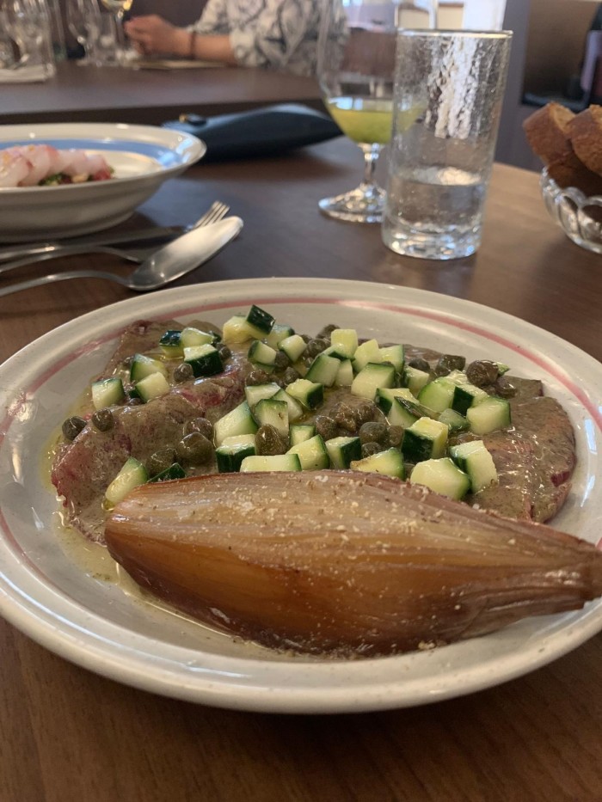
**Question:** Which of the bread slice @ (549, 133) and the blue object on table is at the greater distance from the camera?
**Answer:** blue object on table

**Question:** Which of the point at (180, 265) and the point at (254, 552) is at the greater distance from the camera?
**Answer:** point at (180, 265)

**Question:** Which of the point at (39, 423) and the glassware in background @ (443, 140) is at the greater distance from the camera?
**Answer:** glassware in background @ (443, 140)

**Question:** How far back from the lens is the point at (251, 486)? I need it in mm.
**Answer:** 324

